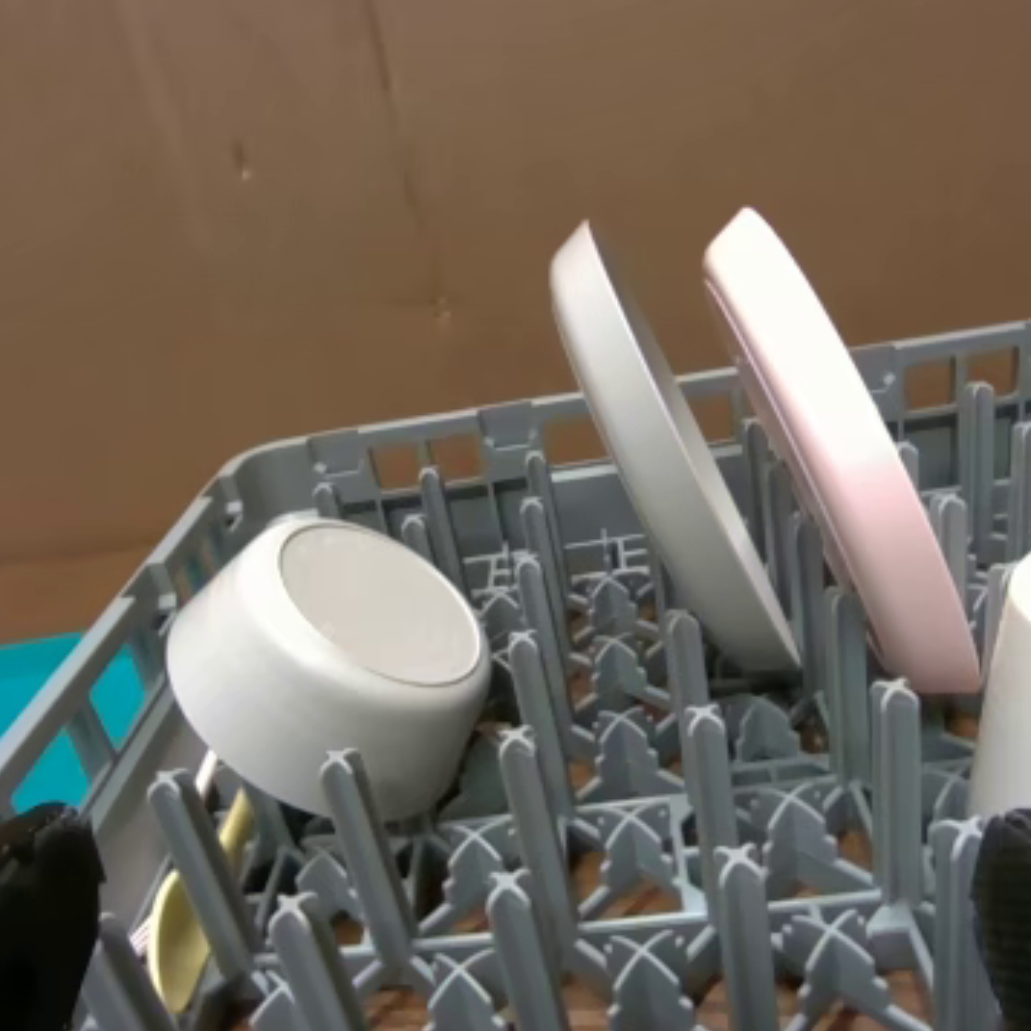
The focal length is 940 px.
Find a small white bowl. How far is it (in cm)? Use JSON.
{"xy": [327, 657], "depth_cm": 29.5}
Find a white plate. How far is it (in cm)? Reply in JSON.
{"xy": [654, 446], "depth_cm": 27.5}
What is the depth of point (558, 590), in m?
0.471
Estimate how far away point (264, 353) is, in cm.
62.0
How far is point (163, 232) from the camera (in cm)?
59.3
